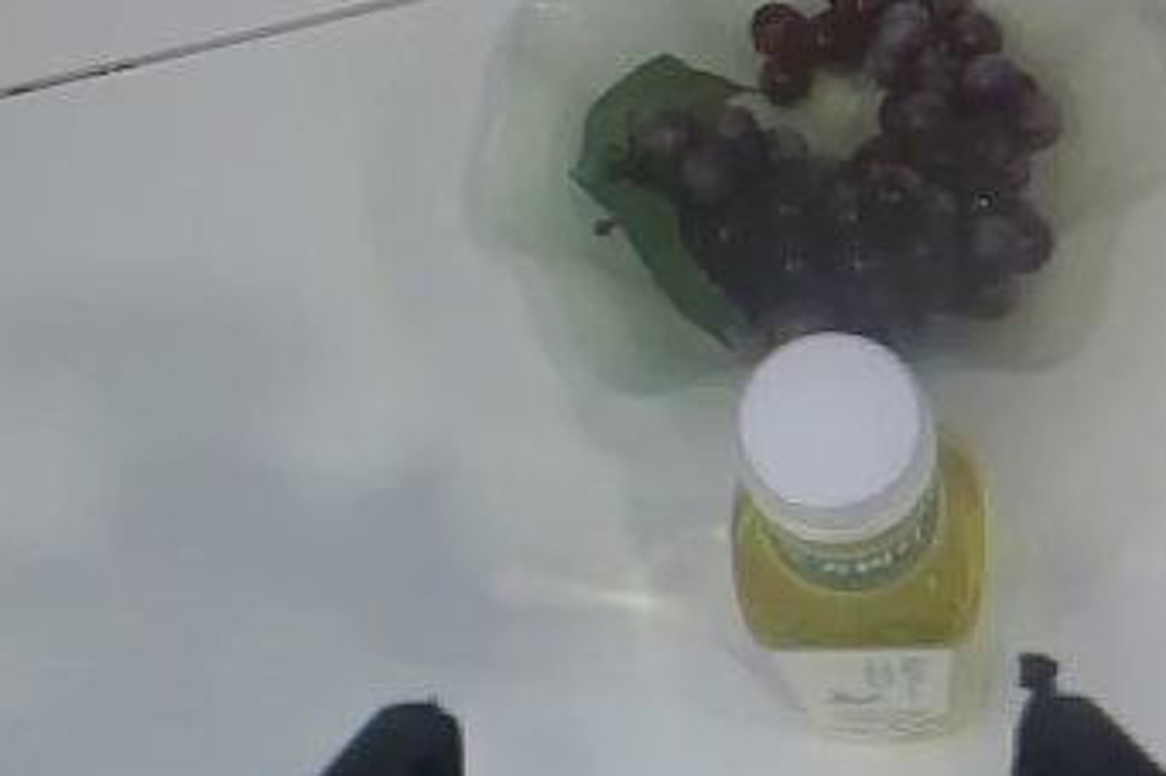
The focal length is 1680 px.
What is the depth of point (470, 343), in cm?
58.7
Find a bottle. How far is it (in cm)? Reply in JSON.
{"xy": [859, 511], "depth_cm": 33.4}
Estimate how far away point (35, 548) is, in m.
0.585
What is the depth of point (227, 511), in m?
0.578
